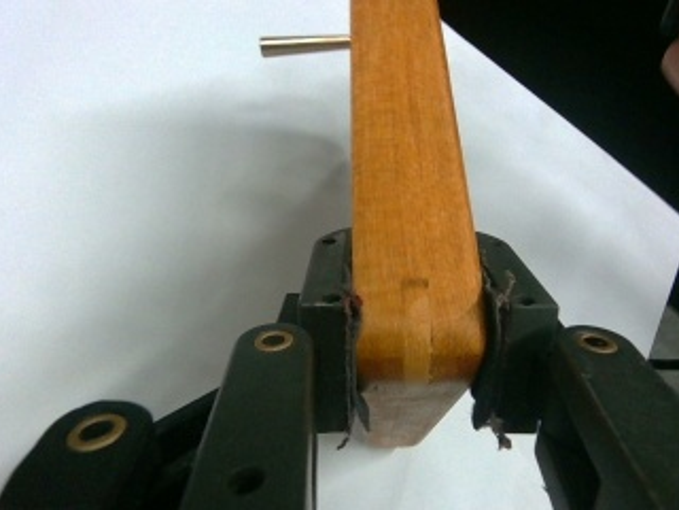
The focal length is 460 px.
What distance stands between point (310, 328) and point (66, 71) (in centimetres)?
21.8

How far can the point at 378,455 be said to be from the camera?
170mm

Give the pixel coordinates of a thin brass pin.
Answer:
(302, 45)

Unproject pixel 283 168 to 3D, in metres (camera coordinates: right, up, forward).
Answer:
(-0.029, 0.044, 0.239)

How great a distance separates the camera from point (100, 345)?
16.2cm

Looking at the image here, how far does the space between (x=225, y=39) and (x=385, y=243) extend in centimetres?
25.0

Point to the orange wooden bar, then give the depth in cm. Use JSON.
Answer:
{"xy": [408, 160], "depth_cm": 9.2}

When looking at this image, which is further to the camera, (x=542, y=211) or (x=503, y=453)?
(x=542, y=211)

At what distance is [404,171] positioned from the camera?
0.299ft

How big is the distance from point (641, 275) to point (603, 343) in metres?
0.276

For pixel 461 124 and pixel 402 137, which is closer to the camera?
pixel 402 137

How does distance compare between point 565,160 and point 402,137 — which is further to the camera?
point 565,160

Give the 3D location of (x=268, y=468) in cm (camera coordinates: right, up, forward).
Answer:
(-0.8, -2.3, 5.1)

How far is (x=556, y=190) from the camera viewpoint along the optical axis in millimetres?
320

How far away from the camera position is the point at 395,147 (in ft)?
0.308

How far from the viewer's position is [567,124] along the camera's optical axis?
385mm

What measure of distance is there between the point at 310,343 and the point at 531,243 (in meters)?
0.237

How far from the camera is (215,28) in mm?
286

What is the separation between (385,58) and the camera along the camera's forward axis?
4.32 inches
